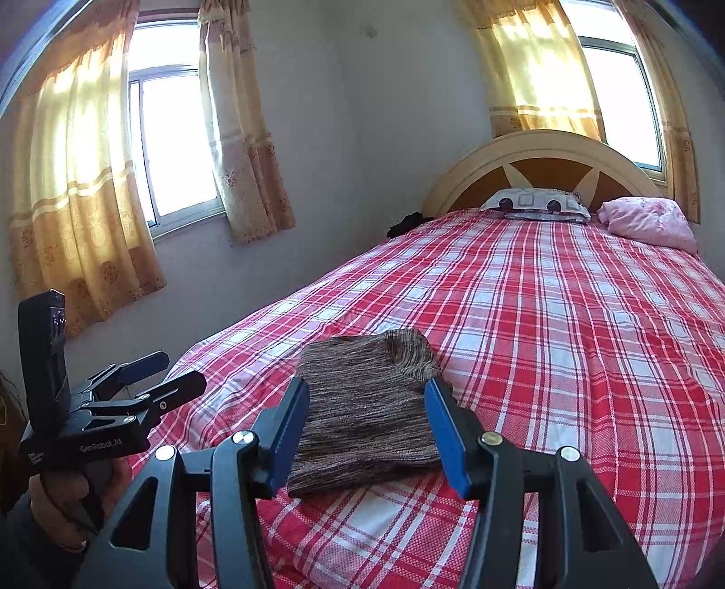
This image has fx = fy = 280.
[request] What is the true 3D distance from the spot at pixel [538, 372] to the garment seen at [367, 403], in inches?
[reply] Around 10.1 in.
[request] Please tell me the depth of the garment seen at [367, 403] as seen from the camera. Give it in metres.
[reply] 0.328 m from the camera.
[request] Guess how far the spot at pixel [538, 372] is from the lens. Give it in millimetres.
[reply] Roughly 349 mm from the viewpoint.
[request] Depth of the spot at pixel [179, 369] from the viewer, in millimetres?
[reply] It's about 564 mm away.
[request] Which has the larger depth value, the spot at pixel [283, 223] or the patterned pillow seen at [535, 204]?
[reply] The more distant is the spot at pixel [283, 223].
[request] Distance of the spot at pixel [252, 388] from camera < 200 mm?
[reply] no
